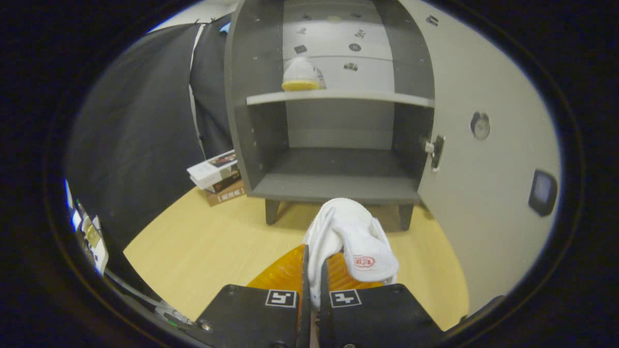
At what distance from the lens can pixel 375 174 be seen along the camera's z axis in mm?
364

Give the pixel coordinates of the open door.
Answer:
[487, 162]

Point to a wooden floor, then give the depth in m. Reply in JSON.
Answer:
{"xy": [202, 250], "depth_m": 0.313}

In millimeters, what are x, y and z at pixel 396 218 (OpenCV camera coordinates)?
(230, 132, 392)

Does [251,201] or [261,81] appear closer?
[261,81]

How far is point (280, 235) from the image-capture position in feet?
1.228

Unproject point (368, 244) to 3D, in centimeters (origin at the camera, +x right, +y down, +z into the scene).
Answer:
(4.8, 6.5, 12.2)

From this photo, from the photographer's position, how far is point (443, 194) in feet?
0.638

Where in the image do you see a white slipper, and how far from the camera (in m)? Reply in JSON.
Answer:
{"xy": [347, 239], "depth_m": 0.128}

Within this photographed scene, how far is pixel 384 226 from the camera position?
1.216 ft

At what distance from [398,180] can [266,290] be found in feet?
1.130

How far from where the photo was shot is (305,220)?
1.394 ft

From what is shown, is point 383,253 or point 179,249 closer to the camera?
point 383,253

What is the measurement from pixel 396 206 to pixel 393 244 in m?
0.158

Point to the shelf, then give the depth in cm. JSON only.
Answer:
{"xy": [337, 95], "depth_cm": 23.2}

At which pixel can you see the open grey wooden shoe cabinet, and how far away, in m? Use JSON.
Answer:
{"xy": [337, 188], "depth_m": 0.322}

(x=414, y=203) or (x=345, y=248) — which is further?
(x=414, y=203)

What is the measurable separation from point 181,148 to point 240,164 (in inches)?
30.63

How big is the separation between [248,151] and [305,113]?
28.2cm

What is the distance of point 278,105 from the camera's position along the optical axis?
0.445m

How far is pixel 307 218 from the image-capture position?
0.433 metres

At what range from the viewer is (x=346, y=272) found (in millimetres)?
93
